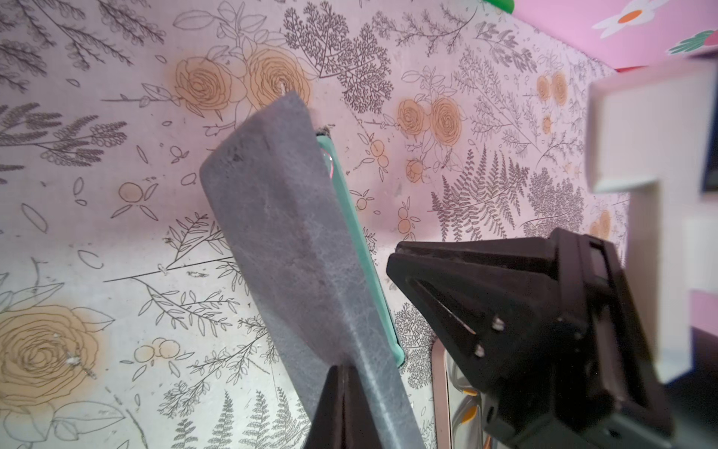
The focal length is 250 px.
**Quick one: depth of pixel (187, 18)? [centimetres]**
Roughly 13.3 cm from the viewpoint.

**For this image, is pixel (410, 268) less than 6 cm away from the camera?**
no

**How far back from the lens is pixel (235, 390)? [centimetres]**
I'd estimate 14.9 cm.

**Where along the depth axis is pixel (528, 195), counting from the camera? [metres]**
0.288 m, roughly.

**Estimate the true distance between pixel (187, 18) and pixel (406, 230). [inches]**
It's about 7.2 in.

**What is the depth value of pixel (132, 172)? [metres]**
0.124 m from the camera.

